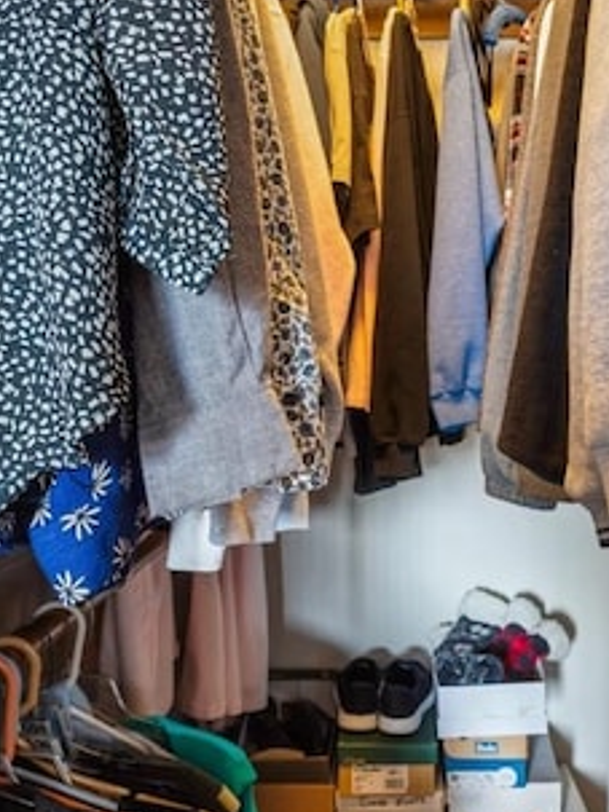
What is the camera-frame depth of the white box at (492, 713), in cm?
162.1
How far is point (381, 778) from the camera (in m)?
1.62
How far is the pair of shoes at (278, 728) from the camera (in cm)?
177.1
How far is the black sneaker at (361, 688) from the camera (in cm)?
168.8
